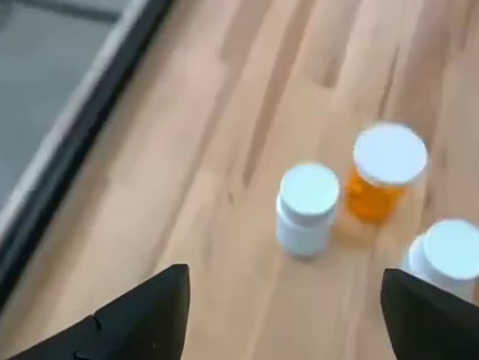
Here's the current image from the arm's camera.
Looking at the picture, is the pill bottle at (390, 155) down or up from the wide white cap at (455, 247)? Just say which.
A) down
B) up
B

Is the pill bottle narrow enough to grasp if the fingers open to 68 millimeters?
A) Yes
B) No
A

